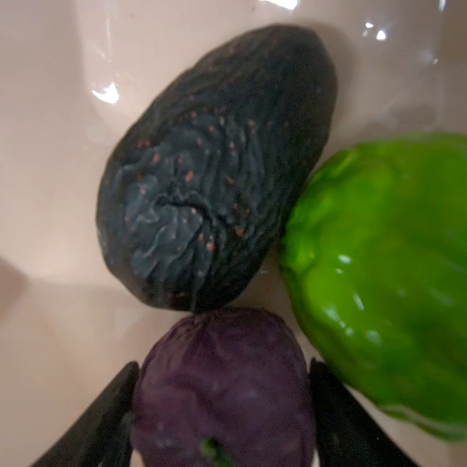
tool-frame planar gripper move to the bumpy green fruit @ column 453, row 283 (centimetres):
right 4, up 6
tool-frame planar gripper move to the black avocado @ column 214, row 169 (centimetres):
left 0, up 7
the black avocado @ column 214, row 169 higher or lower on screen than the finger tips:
higher
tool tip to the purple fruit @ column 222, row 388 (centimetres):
3
